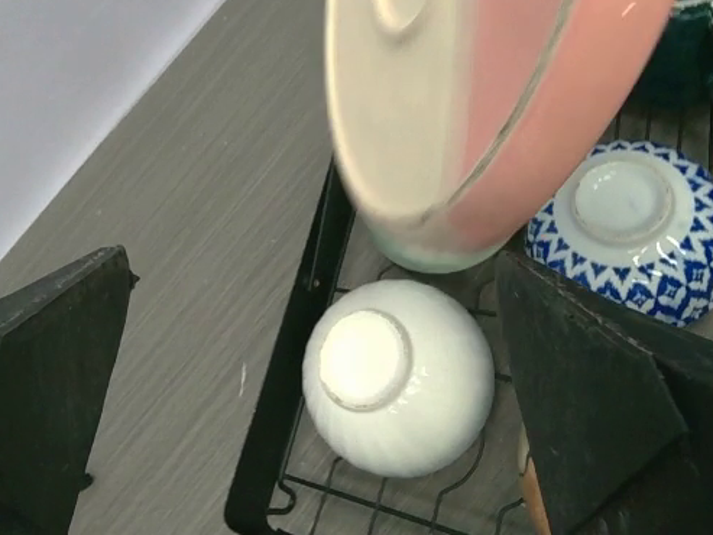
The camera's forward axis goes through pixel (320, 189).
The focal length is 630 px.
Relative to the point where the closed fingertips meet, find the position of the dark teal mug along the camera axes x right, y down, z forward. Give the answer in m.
[0.220, -0.085, 0.203]

